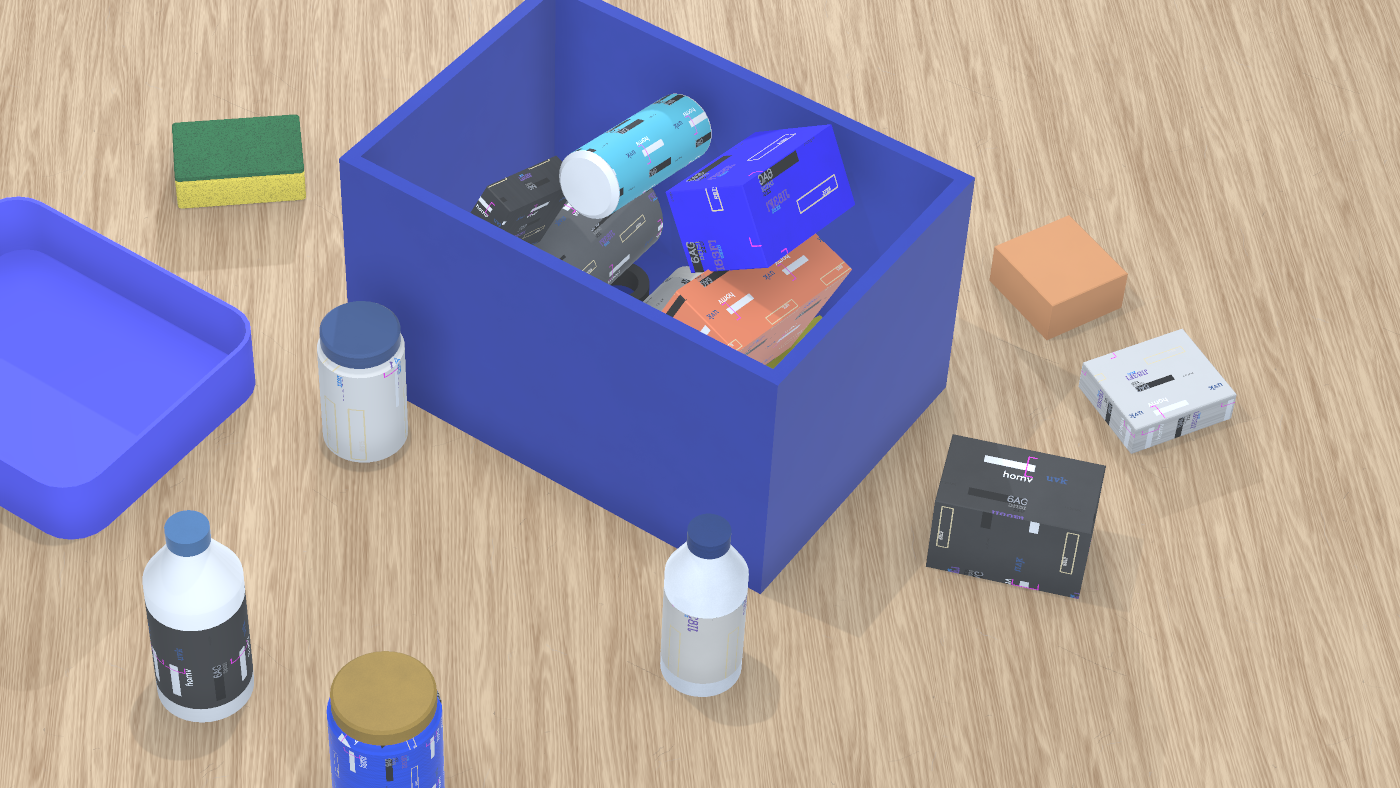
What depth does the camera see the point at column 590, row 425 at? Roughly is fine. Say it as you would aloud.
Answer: Two hundred twenty-eight centimetres.
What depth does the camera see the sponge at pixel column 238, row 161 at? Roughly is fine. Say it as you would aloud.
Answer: Two hundred fifty-three centimetres.
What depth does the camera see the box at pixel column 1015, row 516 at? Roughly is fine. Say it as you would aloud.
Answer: Two hundred twenty-four centimetres.
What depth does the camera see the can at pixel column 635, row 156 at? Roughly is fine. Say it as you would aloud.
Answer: Two hundred thirty centimetres.
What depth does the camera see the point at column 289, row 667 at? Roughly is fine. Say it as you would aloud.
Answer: Two hundred twenty-two centimetres.
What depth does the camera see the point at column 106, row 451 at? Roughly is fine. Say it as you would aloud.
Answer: Two hundred thirty-five centimetres.
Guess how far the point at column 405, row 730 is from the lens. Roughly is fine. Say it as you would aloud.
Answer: Two hundred three centimetres.
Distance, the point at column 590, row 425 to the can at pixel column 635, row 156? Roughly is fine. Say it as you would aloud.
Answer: Twenty centimetres.
